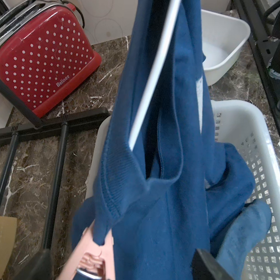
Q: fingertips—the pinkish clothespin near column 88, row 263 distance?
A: 19 millimeters
